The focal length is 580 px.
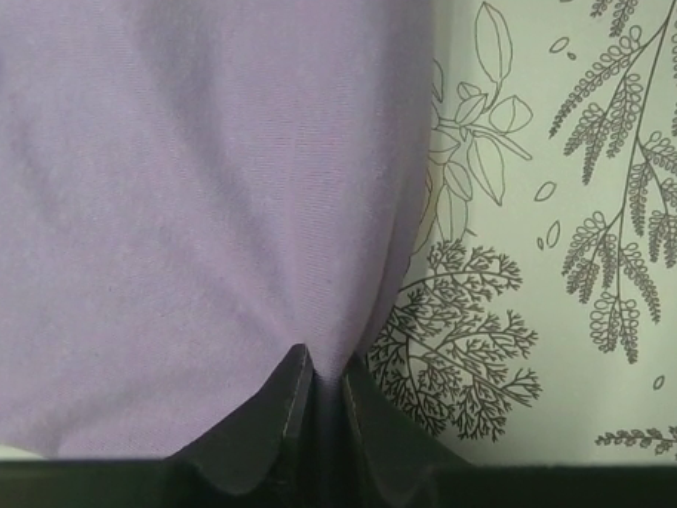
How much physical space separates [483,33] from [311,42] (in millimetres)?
42

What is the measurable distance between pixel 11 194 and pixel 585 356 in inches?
6.88

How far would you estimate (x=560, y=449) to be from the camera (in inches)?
5.14

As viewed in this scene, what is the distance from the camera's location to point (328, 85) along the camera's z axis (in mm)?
140

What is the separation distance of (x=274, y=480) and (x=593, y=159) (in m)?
0.104

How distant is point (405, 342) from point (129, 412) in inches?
3.12

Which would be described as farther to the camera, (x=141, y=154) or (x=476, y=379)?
(x=141, y=154)

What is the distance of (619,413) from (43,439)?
0.157 metres

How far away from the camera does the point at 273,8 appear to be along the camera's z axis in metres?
0.152

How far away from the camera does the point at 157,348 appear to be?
15.7 cm

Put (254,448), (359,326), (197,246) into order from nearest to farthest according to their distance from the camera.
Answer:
(254,448) → (359,326) → (197,246)

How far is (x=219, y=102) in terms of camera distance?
0.156 meters

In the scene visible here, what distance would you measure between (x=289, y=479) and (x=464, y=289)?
72 mm

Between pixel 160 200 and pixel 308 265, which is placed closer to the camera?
pixel 308 265

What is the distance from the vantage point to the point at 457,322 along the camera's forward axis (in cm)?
14.2

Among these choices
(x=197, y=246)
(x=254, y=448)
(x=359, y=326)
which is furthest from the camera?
(x=197, y=246)

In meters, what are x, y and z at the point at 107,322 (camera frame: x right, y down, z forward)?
(-0.067, 0.020, 0.166)

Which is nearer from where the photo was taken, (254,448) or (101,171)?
(254,448)

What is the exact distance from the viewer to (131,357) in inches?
6.33

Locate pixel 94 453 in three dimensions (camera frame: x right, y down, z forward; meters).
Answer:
(-0.070, 0.057, 0.162)

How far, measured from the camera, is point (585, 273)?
0.433 feet

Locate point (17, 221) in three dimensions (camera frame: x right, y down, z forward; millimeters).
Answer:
(-102, -10, 182)

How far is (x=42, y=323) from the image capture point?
17.5cm
